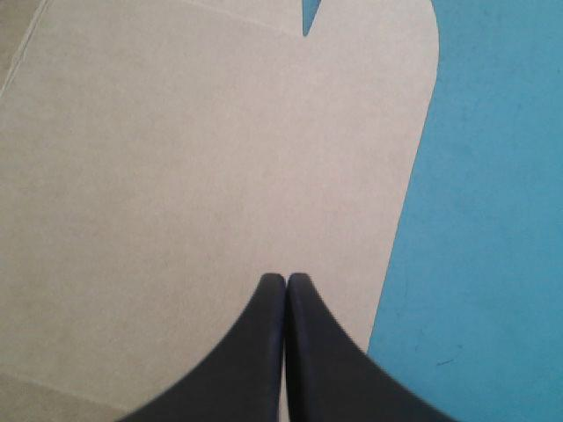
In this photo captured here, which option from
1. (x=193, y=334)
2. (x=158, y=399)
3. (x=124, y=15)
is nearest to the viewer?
(x=158, y=399)

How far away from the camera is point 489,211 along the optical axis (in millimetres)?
304

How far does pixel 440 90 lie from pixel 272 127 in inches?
5.02

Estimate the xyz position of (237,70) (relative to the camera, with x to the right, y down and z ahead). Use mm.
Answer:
(-30, -86, 313)

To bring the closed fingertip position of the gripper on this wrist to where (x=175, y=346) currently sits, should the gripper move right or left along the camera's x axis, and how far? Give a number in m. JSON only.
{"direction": "left", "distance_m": 0.066}

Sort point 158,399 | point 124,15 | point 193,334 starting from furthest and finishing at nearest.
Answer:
point 124,15 → point 193,334 → point 158,399

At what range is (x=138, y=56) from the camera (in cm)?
30.9

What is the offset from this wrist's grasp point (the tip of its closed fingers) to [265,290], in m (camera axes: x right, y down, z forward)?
(-0.005, -0.008, -0.017)

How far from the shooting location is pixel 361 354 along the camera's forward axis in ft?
0.264

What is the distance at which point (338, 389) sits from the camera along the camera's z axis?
68mm

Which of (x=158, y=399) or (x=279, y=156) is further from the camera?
(x=279, y=156)

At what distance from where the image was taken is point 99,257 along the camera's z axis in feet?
0.915

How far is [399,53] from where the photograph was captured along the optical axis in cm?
32.5

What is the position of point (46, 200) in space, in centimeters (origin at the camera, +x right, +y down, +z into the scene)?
(-15.1, 0.6, 28.4)

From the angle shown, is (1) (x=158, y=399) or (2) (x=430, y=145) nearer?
(1) (x=158, y=399)

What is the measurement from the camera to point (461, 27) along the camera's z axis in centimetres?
33.3

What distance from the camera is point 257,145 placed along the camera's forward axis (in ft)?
0.993

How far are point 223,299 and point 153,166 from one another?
100mm

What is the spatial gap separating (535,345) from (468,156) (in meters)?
0.133

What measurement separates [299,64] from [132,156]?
0.444 ft

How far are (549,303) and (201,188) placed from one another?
0.246 m

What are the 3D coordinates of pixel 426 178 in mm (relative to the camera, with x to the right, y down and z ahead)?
(103, -8, 306)

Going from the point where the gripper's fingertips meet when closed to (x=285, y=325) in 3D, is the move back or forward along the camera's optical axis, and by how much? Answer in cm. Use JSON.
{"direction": "back", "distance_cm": 2.3}

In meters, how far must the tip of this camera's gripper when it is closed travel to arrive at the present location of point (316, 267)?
0.168

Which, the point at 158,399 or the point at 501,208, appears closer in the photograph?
the point at 158,399

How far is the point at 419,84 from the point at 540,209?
122 mm

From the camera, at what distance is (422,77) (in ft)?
1.056
